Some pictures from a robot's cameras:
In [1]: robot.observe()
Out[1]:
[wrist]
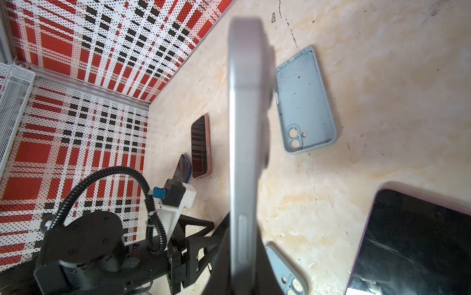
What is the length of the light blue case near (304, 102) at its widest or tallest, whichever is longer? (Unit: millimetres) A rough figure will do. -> 152
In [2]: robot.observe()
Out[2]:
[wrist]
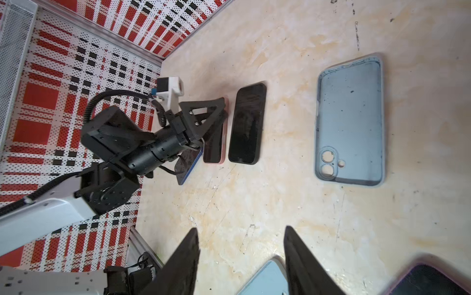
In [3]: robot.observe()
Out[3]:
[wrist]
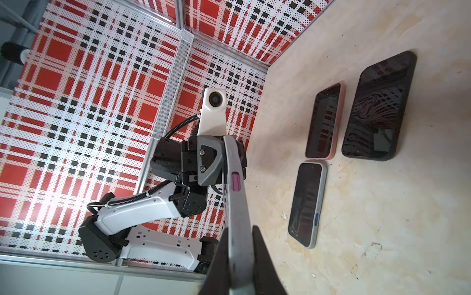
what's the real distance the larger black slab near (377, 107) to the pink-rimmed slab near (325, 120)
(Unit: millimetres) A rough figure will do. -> 99
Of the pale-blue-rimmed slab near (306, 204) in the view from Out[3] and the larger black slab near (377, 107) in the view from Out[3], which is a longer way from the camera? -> pale-blue-rimmed slab
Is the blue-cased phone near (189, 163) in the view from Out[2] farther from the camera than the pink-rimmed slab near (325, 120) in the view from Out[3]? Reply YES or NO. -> YES
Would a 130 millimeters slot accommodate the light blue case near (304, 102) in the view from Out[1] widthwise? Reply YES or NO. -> YES
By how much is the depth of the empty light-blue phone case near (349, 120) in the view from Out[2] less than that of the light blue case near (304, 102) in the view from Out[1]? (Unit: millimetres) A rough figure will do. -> 36
